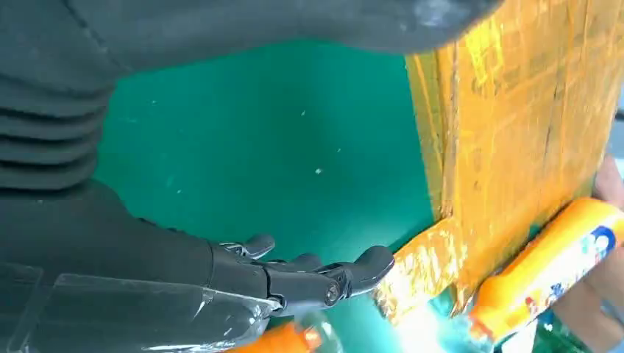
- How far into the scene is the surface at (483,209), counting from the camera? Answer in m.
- approx. 0.404 m
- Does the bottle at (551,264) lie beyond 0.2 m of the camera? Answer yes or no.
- yes
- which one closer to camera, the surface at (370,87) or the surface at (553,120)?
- the surface at (370,87)
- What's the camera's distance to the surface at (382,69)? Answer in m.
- approx. 0.259 m
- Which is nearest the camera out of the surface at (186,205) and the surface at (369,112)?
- the surface at (186,205)
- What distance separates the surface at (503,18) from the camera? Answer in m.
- approx. 0.288 m
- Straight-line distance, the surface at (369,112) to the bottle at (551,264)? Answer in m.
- approx. 0.375 m
